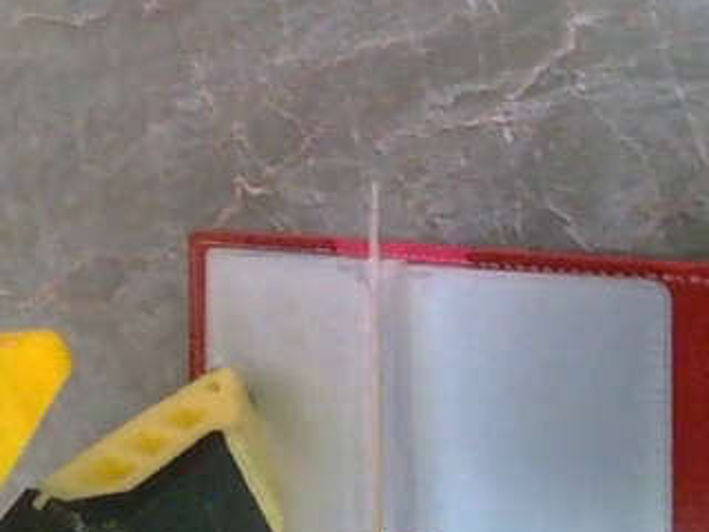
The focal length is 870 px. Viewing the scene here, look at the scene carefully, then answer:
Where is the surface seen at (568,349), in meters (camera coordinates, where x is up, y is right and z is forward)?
(-0.016, 0.040, 0.162)

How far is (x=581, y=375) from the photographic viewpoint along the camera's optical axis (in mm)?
160

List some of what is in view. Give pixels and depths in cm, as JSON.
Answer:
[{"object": "open card holder", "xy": [701, 395], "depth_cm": 14.4}, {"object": "credit card", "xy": [375, 362], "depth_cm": 19.6}]

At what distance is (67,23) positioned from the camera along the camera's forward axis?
291mm

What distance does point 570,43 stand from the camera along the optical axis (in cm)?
15.8

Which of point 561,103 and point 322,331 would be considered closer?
point 561,103

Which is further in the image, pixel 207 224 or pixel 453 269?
pixel 207 224

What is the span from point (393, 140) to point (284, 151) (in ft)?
0.123

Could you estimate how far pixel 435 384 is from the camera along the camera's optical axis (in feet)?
0.603

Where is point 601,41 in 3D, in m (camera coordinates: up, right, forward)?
(0.040, 0.044, 0.154)

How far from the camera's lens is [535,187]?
0.167 m

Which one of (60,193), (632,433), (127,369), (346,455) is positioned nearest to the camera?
(632,433)

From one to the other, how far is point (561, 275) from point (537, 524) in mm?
49

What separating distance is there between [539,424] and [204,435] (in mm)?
70

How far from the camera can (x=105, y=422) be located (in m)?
0.300

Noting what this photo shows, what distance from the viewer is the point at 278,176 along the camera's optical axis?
0.727 feet

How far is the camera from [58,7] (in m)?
0.295

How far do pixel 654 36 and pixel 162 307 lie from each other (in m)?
0.171
